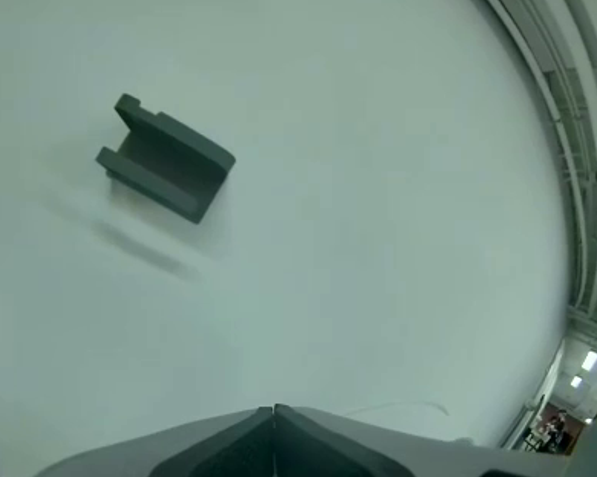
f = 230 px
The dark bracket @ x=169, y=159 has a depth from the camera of 28 centimeters.
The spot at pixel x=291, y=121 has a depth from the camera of 40 centimeters.
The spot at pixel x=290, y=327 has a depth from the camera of 42 centimeters.
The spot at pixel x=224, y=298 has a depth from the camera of 36 centimeters.
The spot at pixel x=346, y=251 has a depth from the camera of 46 centimeters.
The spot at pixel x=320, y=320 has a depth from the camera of 44 centimeters.
